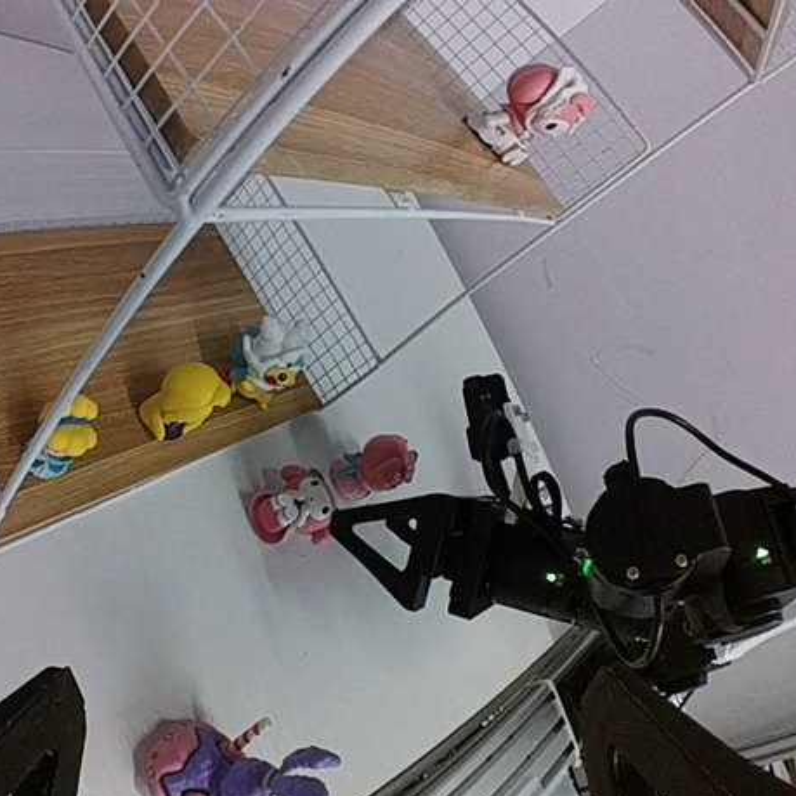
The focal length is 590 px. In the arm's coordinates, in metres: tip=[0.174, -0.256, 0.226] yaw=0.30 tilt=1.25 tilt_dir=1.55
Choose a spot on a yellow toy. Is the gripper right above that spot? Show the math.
Yellow toy: at (77, 437)
Spot straight below the gripper: (13, 736)
Error right in the picture ≈ -0.016 m, after correcting for the viewing angle (in raw pixels, the point is right of the landing spot)
Error up in the picture ≈ 0.138 m
Picture right, in the arm's axes = (cos(yaw), sin(yaw)) = (cos(0.30), sin(0.30)) = (0.955, 0.296)
Picture up, in the arm's axes = (-sin(yaw), cos(yaw)) = (-0.296, 0.955)
Move = error right · picture right + error up · picture up = -0.016 · (0.955, 0.296) + 0.138 · (-0.296, 0.955) = (-0.056, 0.127) m
Goal = tip + move = (0.174, -0.256) + (-0.056, 0.127) = (0.118, -0.129) m
Distance to move = √((-0.056)² + 0.127²) = 0.139 m
Lined up (within 0.02 m)? 0.139 ≥ 0.02, so no
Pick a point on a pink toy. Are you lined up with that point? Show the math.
Pink toy: at (384, 463)
Spot straight below the gripper: (13, 736)
Error right in the picture ≈ 0.200 m
Error up in the picture ≈ 0.221 m
Picture right, in the arm's axes = (cos(yaw), sin(yaw)) = (cos(0.30), sin(0.30)) = (0.955, 0.296)
Picture up, in the arm's axes = (-sin(yaw), cos(yaw)) = (-0.296, 0.955)
Move = error right · picture right + error up · picture up = 0.200 · (0.955, 0.296) + 0.221 · (-0.296, 0.955) = (0.126, 0.270) m
Goal = tip + move = (0.174, -0.256) + (0.126, 0.270) = (0.300, 0.014) m
Distance to move = √(0.126² + 0.270²) = 0.298 m
Lined up (within 0.02 m)? 0.298 ≥ 0.02, so no
